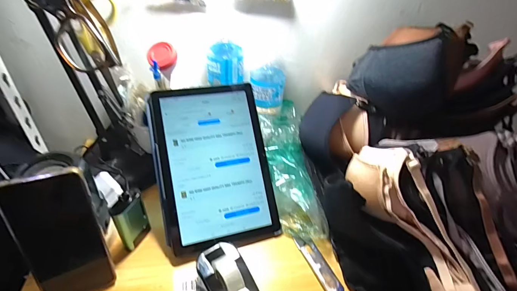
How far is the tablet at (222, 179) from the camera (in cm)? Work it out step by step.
Edge pixels: (206, 86), (239, 246)
Physical size ≈ 24.1 cm
Size in the image = sqrt((239 - 206)^2 + (246 - 86)^2) = 163 px
Focal length ≈ 300 px
Depth = focal length * physical size / size in the image = 300 * 24.1 / 163 = 44.4 cm
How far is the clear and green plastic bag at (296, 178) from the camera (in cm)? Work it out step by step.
Edge pixels: (283, 101), (322, 238)
Physical size ≈ 22.8 cm
Size in the image = sqrt((322 - 283)^2 + (238 - 101)^2) = 142 px
Depth = focal length * physical size / size in the image = 300 * 22.8 / 142 = 48.2 cm
